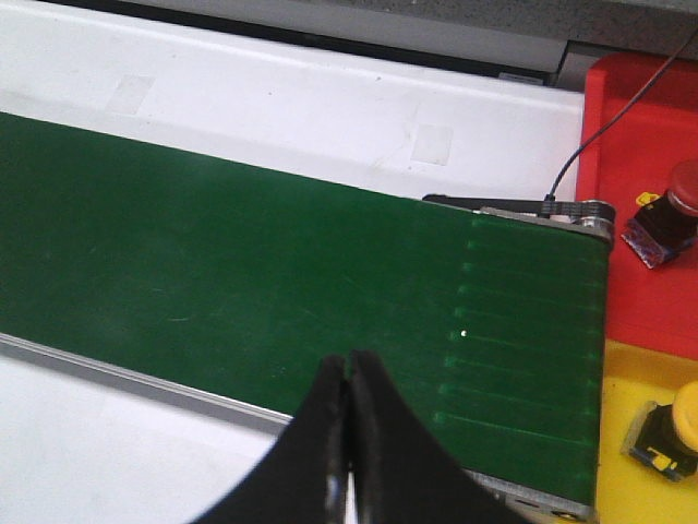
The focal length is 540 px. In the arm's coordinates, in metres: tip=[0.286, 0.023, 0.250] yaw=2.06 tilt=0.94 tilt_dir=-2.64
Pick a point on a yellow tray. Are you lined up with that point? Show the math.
Yellow tray: at (633, 377)
Spot straight below the gripper: (367, 507)
Gap right in the image: about 0.169 m
Gap up in the image: about 0.081 m
Image right, in the arm's axes = (cos(yaw), sin(yaw)) = (cos(2.06), sin(2.06)) = (-0.470, 0.883)
Image up, in the arm's axes = (-sin(yaw), cos(yaw)) = (-0.883, -0.470)
Move = gap right * image right + gap up * image up = 0.169 * (-0.470, 0.883) + 0.081 * (-0.883, -0.470) = (-0.151, 0.111) m
Target = tip + move = (0.286, 0.023) + (-0.151, 0.111) = (0.135, 0.134) m
Distance to move = sqrt((-0.151)^2 + 0.111^2) = 0.187 m
Lined up (within 0.02 m)? 0.187 >= 0.02, so no
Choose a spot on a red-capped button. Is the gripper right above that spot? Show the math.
Red-capped button: at (668, 218)
Spot straight below the gripper: (367, 507)
Gap right in the image: about 0.198 m
Gap up in the image: about 0.169 m
Image right, in the arm's axes = (cos(yaw), sin(yaw)) = (cos(2.06), sin(2.06)) = (-0.470, 0.883)
Image up, in the arm's axes = (-sin(yaw), cos(yaw)) = (-0.883, -0.470)
Move = gap right * image right + gap up * image up = 0.198 * (-0.470, 0.883) + 0.169 * (-0.883, -0.470) = (-0.242, 0.095) m
Target = tip + move = (0.286, 0.023) + (-0.242, 0.095) = (0.044, 0.118) m
Distance to move = sqrt((-0.242)^2 + 0.095^2) = 0.260 m
Lined up (within 0.02 m)? 0.260 >= 0.02, so no
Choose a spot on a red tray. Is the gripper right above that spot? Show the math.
Red tray: at (645, 121)
Spot straight below the gripper: (367, 507)
Gap right in the image: about 0.239 m
Gap up in the image: about 0.295 m
Image right, in the arm's axes = (cos(yaw), sin(yaw)) = (cos(2.06), sin(2.06)) = (-0.470, 0.883)
Image up, in the arm's axes = (-sin(yaw), cos(yaw)) = (-0.883, -0.470)
Move = gap right * image right + gap up * image up = 0.239 * (-0.470, 0.883) + 0.295 * (-0.883, -0.470) = (-0.373, 0.072) m
Target = tip + move = (0.286, 0.023) + (-0.373, 0.072) = (-0.087, 0.095) m
Distance to move = sqrt((-0.373)^2 + 0.072^2) = 0.380 m
Lined up (within 0.02 m)? 0.380 >= 0.02, so no
